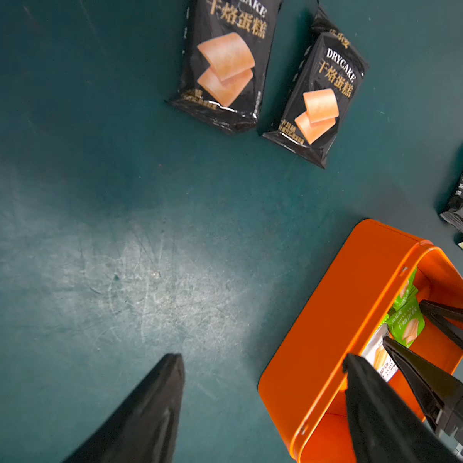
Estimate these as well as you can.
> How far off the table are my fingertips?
The tips are 3.4 inches up.
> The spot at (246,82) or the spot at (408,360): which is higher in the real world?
It's the spot at (408,360).
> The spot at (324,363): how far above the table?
It's 1.6 inches up.
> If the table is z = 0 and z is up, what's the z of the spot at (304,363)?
It's 1.1 inches up.
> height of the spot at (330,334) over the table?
It's 1.3 inches up.
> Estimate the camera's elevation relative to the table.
It's 5.9 inches up.
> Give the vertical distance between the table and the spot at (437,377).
Its height is 2.9 inches.
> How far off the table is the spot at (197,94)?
Its height is 0.7 inches.
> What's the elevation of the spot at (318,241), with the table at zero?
It's 0.0 inches up.
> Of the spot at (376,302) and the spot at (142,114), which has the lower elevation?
It's the spot at (142,114).
